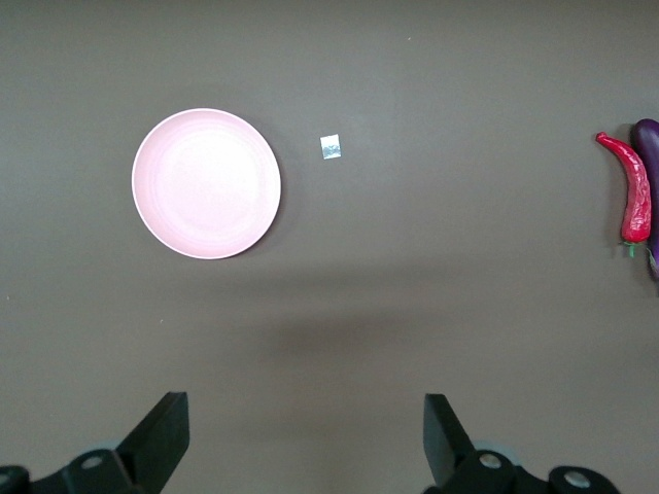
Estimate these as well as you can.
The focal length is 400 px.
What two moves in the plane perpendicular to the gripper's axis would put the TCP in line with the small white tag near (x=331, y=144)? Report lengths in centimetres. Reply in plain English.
To line the gripper up with the small white tag near (x=331, y=144) in its own frame, it should move 0.7 cm right and 17.4 cm up.

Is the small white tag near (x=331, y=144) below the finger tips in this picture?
No.

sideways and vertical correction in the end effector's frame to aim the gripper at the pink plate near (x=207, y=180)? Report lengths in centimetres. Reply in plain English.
To center the pink plate near (x=207, y=180) on the tool axis, the gripper moves 16.2 cm left and 12.5 cm up.

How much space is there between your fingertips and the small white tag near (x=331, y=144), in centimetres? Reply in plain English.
The distance separating the small white tag near (x=331, y=144) from the fingertips is 43.4 cm.

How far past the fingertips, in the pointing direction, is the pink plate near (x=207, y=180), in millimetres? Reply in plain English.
Along where the gripper points, the separation between its tips and the pink plate near (x=207, y=180) is 395 mm.

